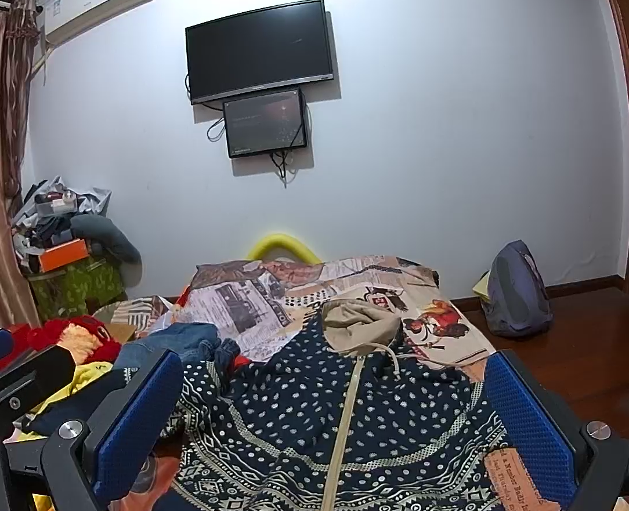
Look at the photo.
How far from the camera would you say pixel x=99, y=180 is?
1.860 meters
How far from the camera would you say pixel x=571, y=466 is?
0.060 meters
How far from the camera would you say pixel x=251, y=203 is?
1.810 meters
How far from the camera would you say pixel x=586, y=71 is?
1.382 meters
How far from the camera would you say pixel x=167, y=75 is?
1.653 meters
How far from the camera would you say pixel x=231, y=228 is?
1.860 meters
